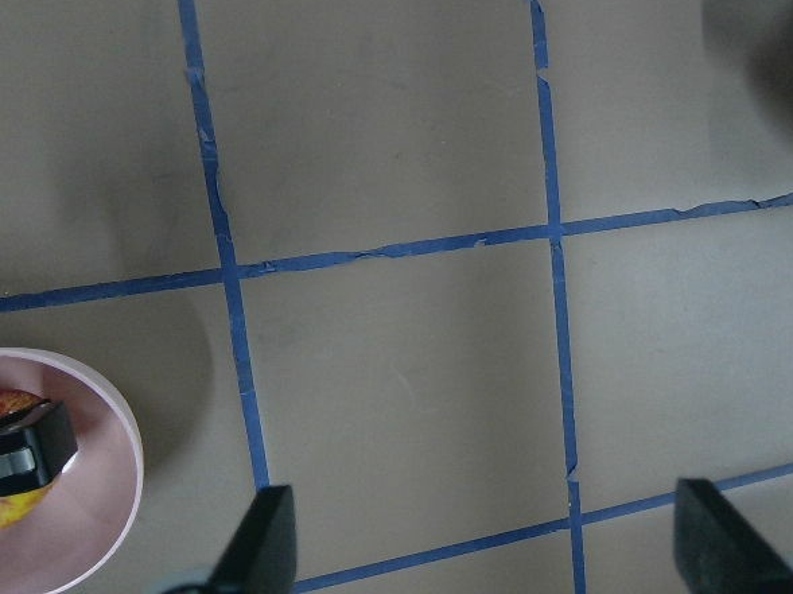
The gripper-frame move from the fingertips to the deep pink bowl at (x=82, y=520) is 23.5 cm left, 12.1 cm down and 22.4 cm forward.
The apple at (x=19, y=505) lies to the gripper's left.
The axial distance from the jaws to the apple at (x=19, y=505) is 18.3 cm.
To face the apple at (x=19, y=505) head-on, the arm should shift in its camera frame down.
